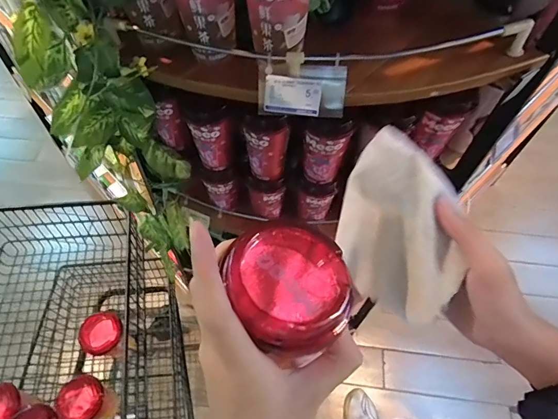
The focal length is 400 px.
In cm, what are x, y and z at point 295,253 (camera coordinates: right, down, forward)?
(1.0, 2.9, 25.5)

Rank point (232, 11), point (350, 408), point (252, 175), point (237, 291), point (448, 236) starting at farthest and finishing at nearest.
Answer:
point (350, 408)
point (252, 175)
point (232, 11)
point (448, 236)
point (237, 291)

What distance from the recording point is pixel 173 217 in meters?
0.719

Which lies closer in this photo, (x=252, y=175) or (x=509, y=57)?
(x=509, y=57)

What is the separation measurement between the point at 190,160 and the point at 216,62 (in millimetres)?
229

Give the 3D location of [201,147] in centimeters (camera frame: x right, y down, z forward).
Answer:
(-12.3, -9.7, 61.9)

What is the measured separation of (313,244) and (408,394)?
145.5cm

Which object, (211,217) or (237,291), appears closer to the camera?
(237,291)

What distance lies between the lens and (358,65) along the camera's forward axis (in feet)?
1.514

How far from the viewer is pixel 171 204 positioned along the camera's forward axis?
72.7cm

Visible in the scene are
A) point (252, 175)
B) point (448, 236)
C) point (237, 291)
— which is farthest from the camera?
point (252, 175)

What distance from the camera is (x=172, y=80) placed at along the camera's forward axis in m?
0.504

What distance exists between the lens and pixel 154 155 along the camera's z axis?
65.0 cm

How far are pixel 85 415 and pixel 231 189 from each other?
480 millimetres

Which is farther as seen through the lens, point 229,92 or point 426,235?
point 229,92

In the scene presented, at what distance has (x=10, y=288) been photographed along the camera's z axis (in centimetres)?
91.6

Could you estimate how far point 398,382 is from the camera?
1.494m

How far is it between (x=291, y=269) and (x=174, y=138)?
48.1 centimetres

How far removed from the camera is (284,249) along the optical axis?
25.6cm

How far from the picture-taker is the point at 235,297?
0.709 feet

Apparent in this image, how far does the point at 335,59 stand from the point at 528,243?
5.848ft

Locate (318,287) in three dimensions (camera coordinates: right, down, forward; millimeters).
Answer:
(24, 48, 247)

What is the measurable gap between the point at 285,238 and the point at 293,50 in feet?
0.946
